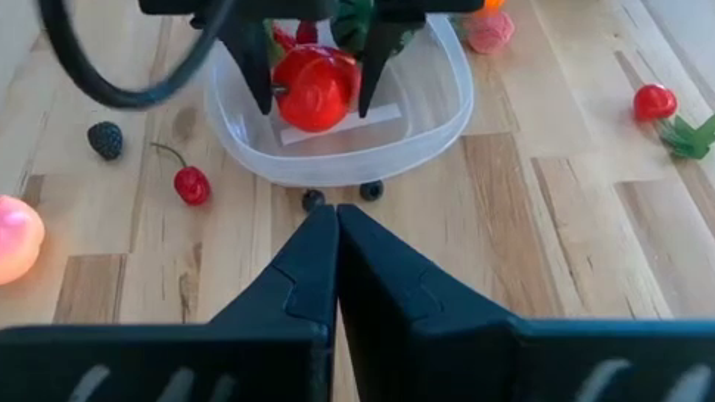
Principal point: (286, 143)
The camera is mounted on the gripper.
Using the camera axes x forward, y left, z up, what are the x, y, z coordinates of the blackberry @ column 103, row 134 in mm? Answer: [341, 137, 6]
